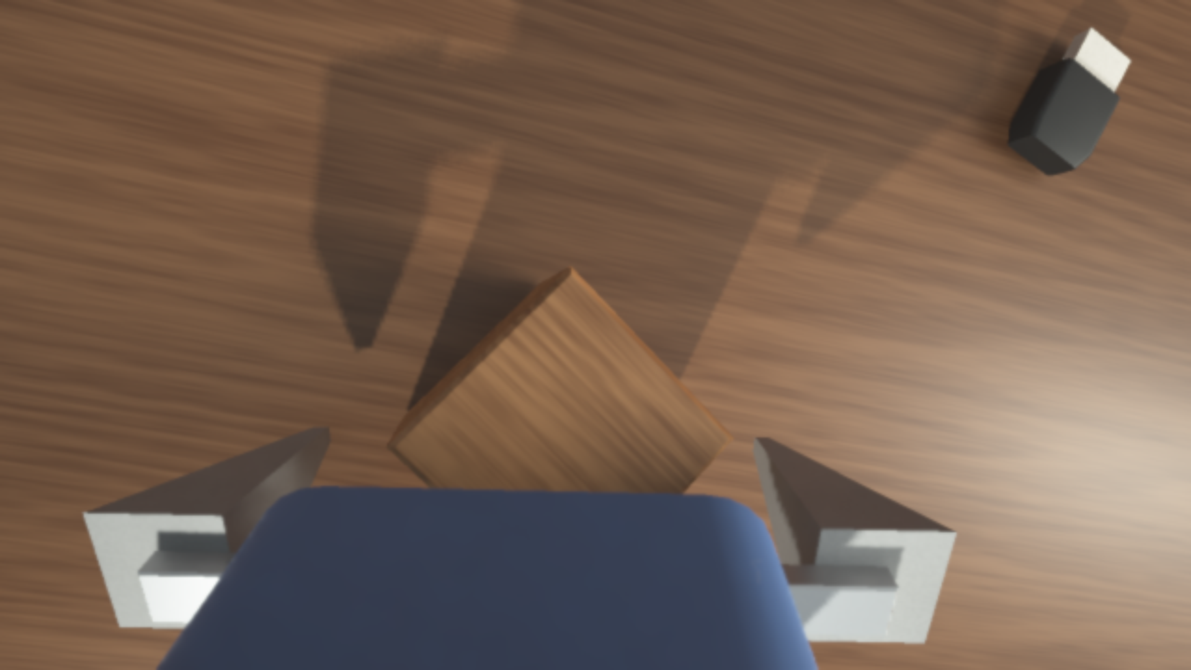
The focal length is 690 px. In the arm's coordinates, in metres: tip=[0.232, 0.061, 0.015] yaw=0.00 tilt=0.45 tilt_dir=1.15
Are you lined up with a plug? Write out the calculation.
Plug: pixel (1069, 105)
Where the gripper would land: (531, 425)
Error right in the picture ≈ 0.161 m
Error up in the picture ≈ 0.099 m
Picture right, in the arm's axes = (cos(yaw), sin(yaw)) = (cos(0.00), sin(0.00)) = (1.000, 0.000)
Picture up, in the arm's axes = (-sin(yaw), cos(yaw)) = (0.000, 1.000)
Move = error right · picture right + error up · picture up = 0.161 · (1.000, 0.000) + 0.099 · (0.000, 1.000) = (0.161, 0.099) m
New position = tip + move = (0.232, 0.061) + (0.161, 0.099) = (0.393, 0.160) m
Distance to move = √(0.161² + 0.099²) = 0.189 m
Lined up (within 0.02 m)? 0.189 ≥ 0.02, so no
